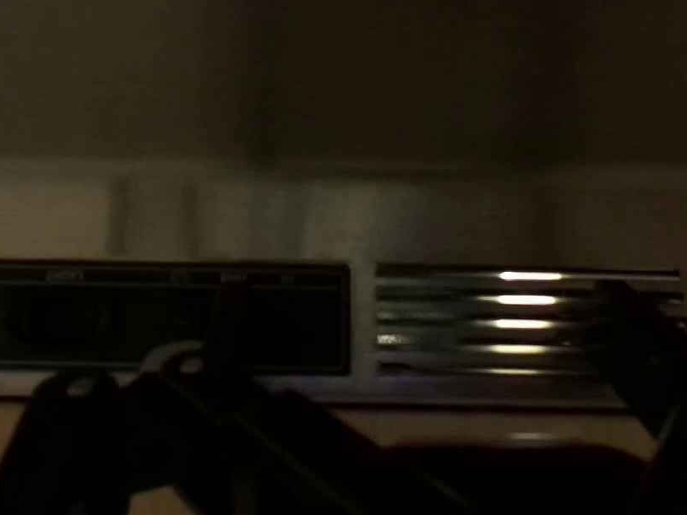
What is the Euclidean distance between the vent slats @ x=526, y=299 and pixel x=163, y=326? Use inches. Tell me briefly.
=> The distance from the vent slats @ x=526, y=299 to pixel x=163, y=326 is 3.9 inches.
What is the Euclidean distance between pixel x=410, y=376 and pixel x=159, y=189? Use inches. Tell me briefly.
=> The distance from pixel x=410, y=376 to pixel x=159, y=189 is 3.4 inches.
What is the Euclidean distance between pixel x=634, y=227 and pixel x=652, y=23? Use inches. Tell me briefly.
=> The distance from pixel x=634, y=227 to pixel x=652, y=23 is 2.2 inches.
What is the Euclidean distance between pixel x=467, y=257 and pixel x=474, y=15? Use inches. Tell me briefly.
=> The distance from pixel x=467, y=257 to pixel x=474, y=15 is 2.5 inches.
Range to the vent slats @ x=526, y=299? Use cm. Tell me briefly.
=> The range from the camera to the vent slats @ x=526, y=299 is 17.1 centimeters.
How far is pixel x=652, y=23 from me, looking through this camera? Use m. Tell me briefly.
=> Pixel x=652, y=23 lies at roughly 0.144 meters from the camera.
